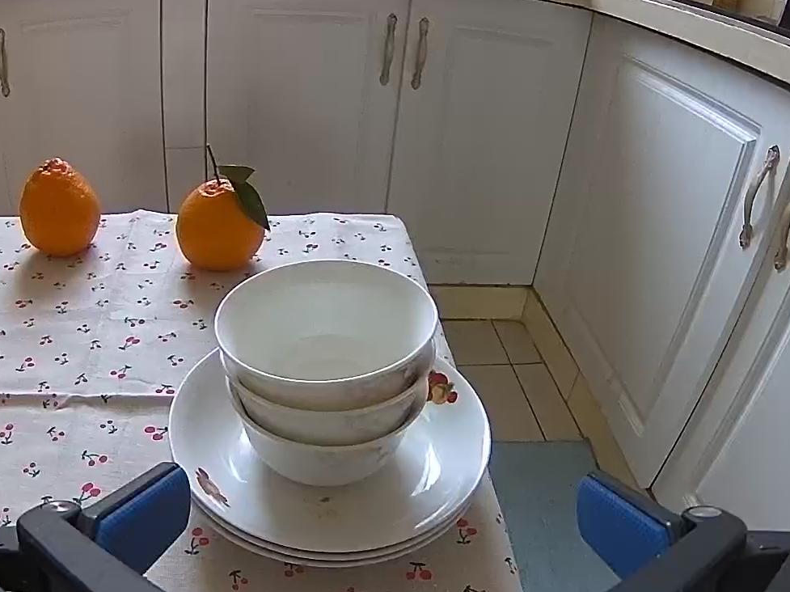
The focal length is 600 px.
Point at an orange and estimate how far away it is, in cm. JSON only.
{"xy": [57, 203], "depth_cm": 49.1}
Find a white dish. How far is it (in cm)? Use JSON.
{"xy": [435, 470], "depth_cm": 34.4}
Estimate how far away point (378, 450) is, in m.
0.300
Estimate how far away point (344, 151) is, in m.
1.190
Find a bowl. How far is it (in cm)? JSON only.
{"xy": [367, 422], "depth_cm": 27.9}
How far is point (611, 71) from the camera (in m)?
1.016
